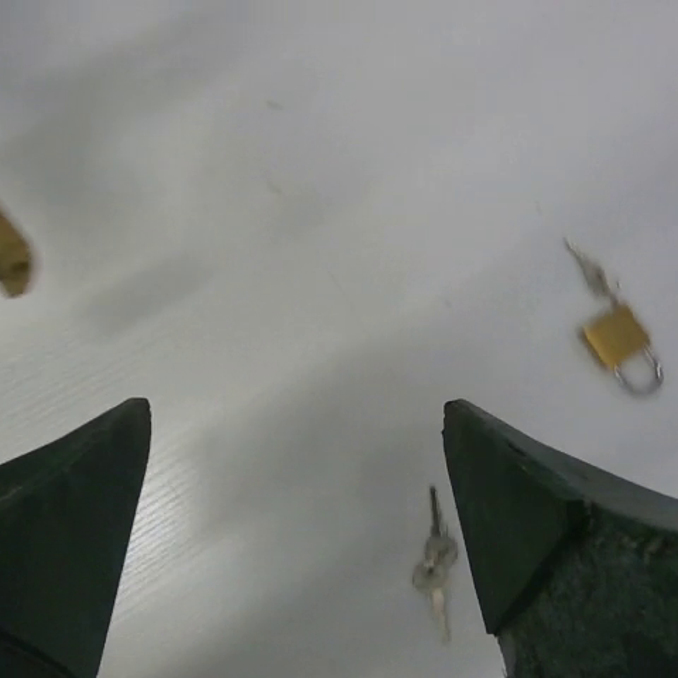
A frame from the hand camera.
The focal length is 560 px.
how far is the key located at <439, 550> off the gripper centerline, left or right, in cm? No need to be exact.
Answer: 8cm right, approximately.
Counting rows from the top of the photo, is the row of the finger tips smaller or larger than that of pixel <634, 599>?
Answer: The row number is smaller for the finger tips.
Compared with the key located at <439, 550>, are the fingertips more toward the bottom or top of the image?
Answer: The fingertips are closer to the top edge than the key located at <439, 550>.
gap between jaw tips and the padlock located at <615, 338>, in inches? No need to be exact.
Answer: Estimated at 11in.
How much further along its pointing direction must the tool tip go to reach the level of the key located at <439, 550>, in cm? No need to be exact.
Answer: About 3cm, forward only.
